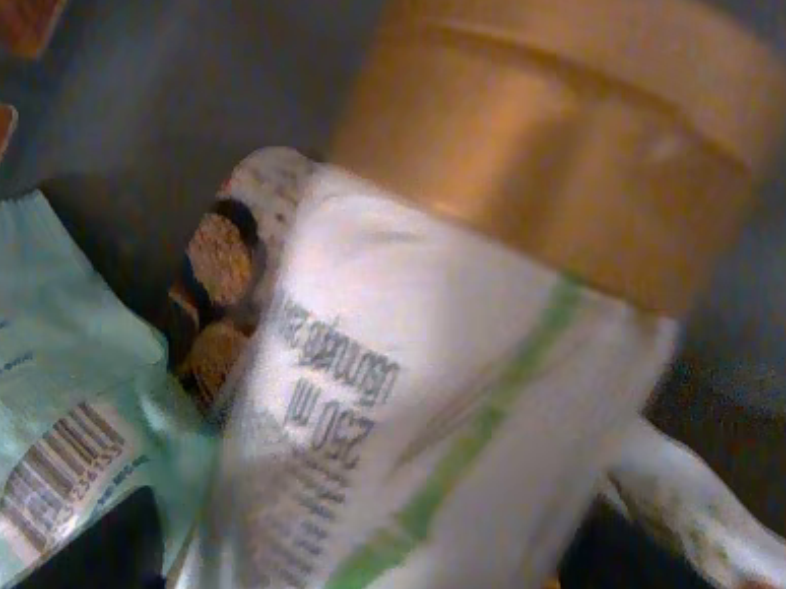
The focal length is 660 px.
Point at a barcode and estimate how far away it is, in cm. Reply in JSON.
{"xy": [74, 453], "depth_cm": 10.5}
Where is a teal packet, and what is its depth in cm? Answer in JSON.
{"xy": [47, 423], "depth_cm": 10.8}
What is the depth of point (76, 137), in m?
0.141
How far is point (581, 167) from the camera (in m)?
0.061
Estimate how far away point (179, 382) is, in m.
0.120
